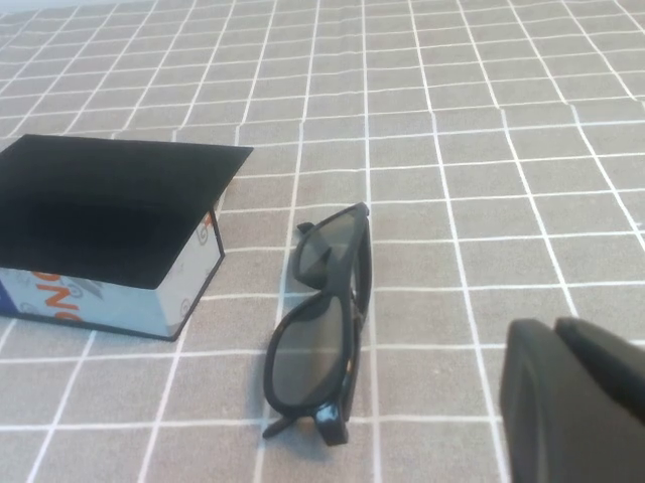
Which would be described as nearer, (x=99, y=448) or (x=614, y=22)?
(x=99, y=448)

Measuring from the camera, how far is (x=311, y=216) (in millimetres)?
377

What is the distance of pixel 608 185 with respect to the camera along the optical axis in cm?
37.2

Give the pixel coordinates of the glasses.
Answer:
[323,322]

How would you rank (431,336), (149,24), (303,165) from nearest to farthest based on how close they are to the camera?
(431,336) → (303,165) → (149,24)

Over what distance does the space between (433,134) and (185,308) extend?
0.224 m

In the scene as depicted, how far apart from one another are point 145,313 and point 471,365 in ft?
0.521

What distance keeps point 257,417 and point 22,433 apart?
0.107 metres

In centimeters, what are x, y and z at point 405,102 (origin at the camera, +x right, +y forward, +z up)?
(7.2, 47.6, 11.5)

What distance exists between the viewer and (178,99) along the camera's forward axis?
518mm

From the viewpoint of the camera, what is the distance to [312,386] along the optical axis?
0.873 feet

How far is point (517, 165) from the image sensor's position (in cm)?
39.6

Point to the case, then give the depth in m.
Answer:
(102, 296), 0.303 m

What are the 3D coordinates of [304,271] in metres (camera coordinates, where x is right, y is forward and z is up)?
(-0.005, 0.327, -0.012)

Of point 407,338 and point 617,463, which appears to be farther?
point 407,338

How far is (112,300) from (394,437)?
0.498 ft

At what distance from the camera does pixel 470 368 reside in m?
0.279

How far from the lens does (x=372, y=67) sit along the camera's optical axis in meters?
0.528

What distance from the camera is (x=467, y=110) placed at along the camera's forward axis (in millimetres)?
456
